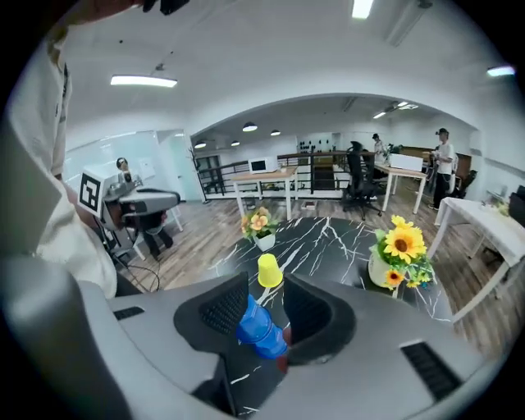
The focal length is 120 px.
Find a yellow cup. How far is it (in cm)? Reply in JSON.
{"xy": [271, 276], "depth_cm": 31.9}
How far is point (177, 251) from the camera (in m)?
1.667
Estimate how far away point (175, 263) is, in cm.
142.8
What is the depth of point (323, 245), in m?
0.439
